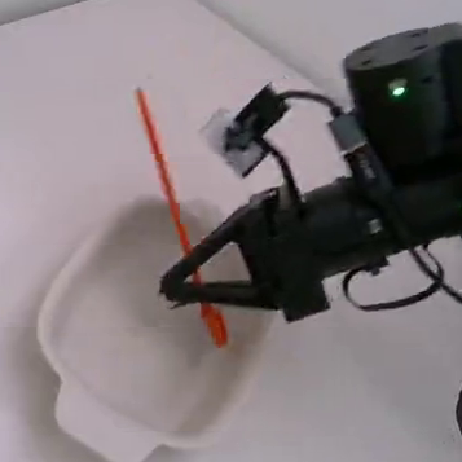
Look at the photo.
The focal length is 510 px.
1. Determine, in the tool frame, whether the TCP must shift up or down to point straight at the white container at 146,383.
down
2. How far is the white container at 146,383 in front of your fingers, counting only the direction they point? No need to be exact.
roughly 19 cm
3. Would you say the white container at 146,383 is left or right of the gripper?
left
